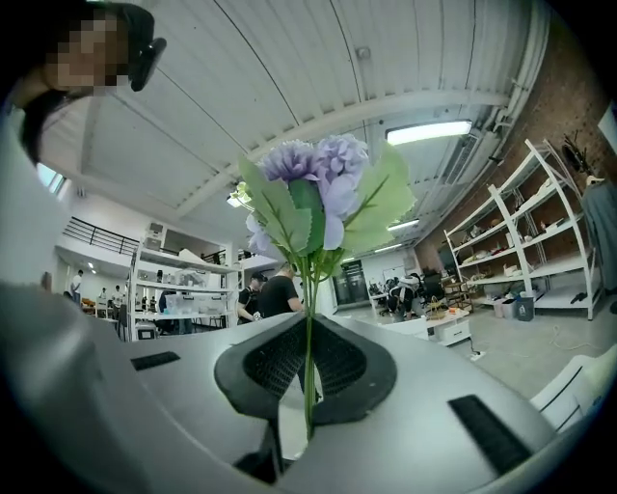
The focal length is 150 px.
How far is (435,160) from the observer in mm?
1979

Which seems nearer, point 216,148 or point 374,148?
point 216,148

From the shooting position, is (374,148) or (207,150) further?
(374,148)

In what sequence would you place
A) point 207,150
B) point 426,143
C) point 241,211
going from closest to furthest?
point 207,150 → point 426,143 → point 241,211

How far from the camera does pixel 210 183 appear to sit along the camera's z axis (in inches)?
71.53

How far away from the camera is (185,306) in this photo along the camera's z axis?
66.49 inches

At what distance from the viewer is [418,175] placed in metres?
2.365

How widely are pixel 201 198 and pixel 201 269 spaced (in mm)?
1214

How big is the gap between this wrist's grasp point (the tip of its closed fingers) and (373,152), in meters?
2.416

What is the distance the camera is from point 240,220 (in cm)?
304.0

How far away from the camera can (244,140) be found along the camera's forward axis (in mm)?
1427

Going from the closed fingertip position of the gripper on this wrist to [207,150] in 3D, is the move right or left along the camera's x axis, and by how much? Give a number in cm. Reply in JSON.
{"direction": "left", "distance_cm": 125.7}

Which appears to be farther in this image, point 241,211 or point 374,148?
point 241,211

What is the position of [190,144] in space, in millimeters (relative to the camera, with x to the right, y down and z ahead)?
(-1422, -1152, 1242)

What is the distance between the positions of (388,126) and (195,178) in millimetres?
2782

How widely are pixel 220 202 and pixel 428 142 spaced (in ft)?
11.854

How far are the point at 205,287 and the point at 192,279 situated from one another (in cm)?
26.5

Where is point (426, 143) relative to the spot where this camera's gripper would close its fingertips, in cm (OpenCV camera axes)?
(180.1, -157.6, 154.2)

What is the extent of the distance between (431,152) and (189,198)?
165.20 inches

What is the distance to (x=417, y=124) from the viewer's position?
1.076 m

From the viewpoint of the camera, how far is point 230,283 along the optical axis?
301.0 cm

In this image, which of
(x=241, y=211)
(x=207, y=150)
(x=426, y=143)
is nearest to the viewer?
(x=207, y=150)

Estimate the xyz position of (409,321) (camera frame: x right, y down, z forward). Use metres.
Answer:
(0.735, 0.598, 0.889)

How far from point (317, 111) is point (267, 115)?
0.525m

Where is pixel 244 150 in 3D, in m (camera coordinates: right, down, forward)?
(-0.821, -1.135, 1.548)

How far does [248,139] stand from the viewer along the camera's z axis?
142.9 cm
